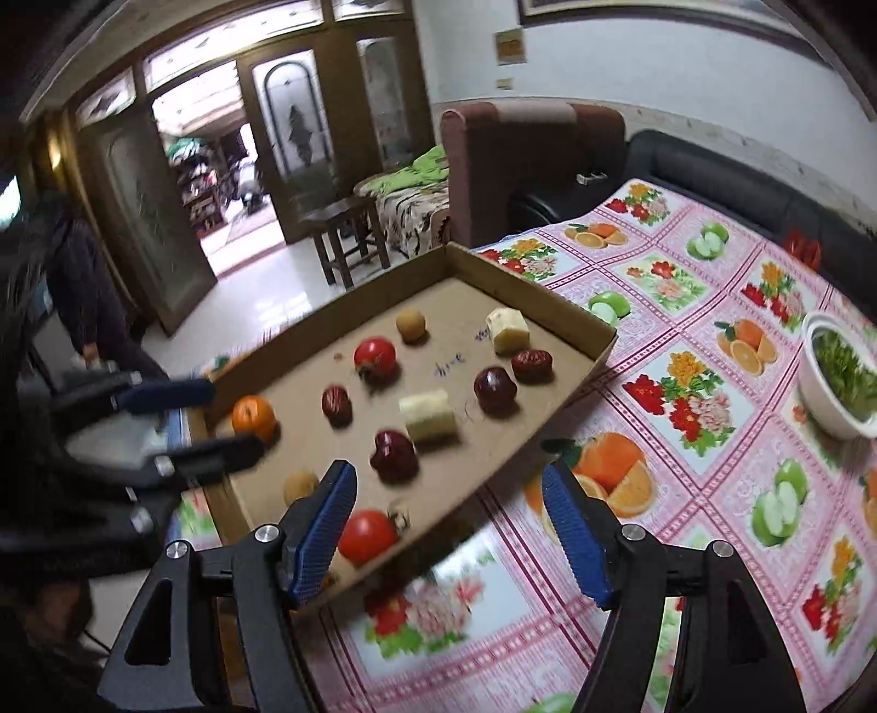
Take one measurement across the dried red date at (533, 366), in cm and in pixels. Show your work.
True span ≈ 3.1 cm
Edges: (511, 366), (552, 366)
Apparent span = 552 − 511 = 41 px
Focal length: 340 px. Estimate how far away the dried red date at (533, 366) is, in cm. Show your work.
Depth = focal length × true span ÷ apparent span = 340 × 3.1 ÷ 41 = 25.7 cm
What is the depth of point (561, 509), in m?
0.10
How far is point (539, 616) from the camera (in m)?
0.15
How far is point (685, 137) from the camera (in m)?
0.97
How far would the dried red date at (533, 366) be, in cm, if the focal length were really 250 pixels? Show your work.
Depth = focal length × true span ÷ apparent span = 250 × 3.1 ÷ 41 = 18.9 cm
